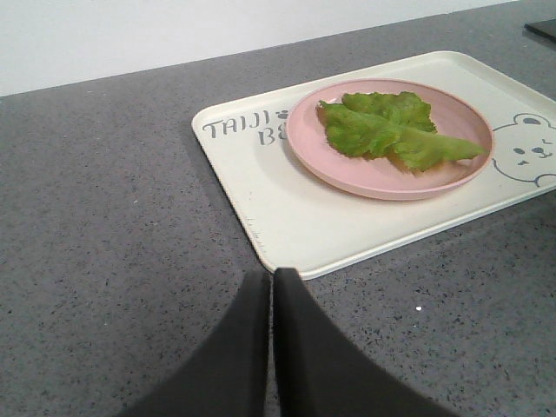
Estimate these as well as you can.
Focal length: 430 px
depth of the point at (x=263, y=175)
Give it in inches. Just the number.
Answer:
16.4
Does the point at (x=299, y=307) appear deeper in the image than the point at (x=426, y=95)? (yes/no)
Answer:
no
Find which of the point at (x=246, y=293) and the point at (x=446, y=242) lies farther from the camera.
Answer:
point at (x=446, y=242)
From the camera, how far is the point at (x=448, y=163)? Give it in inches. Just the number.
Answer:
15.7
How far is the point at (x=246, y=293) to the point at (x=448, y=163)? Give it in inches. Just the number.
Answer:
13.7
